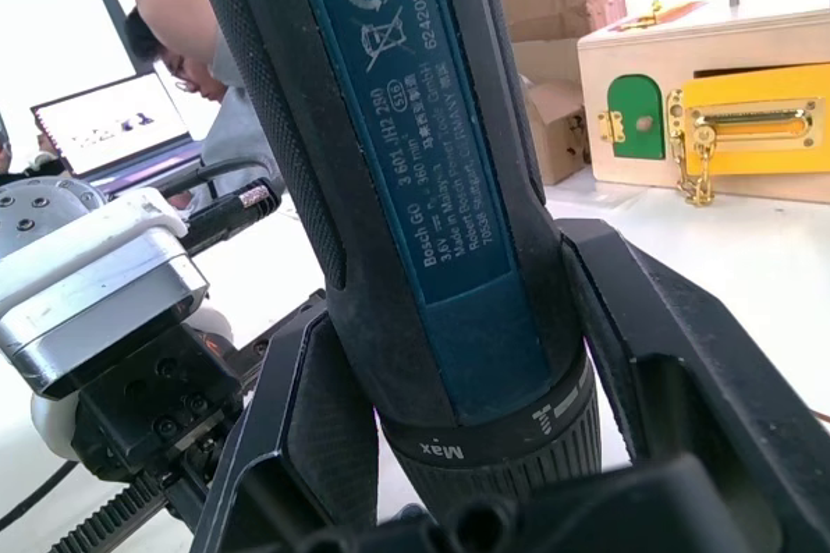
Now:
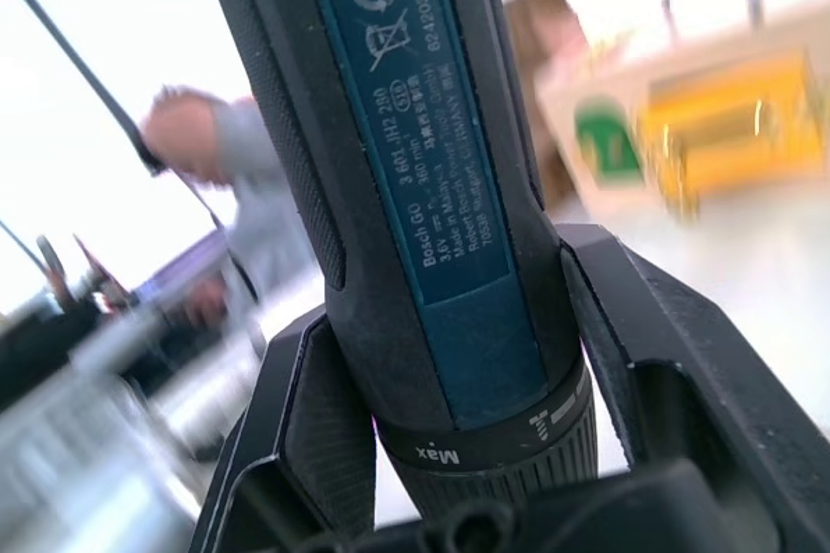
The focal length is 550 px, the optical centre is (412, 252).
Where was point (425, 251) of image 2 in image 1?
moved
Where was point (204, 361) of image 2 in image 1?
hidden
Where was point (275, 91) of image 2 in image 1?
on the gripper
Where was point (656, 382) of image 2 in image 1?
on the gripper
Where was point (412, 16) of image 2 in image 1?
moved
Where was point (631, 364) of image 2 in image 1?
on the gripper
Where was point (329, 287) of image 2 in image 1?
on the gripper
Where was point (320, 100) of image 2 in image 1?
on the gripper
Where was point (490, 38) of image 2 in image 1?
on the gripper
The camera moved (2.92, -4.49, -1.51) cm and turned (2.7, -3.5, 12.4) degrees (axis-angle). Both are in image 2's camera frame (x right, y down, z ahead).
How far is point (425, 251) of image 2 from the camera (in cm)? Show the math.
Same point in image 1: it moved, so can't triangulate
Estimated depth ~ 6.6 cm
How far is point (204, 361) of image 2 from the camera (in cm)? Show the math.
Same point in image 1: hidden, so can't triangulate
Estimated depth ~ 14.1 cm
